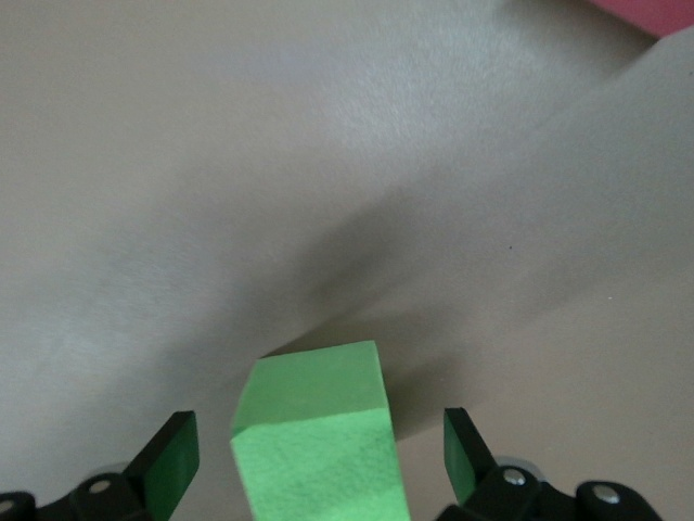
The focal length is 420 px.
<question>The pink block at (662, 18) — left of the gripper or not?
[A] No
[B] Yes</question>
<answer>A</answer>
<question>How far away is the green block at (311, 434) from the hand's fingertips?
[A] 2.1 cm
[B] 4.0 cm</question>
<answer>A</answer>
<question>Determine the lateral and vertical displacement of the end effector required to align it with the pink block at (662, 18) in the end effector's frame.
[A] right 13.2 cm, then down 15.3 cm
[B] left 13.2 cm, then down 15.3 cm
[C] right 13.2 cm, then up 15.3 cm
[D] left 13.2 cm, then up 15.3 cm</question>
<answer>C</answer>
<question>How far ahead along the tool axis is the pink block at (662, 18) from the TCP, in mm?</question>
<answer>15 mm</answer>
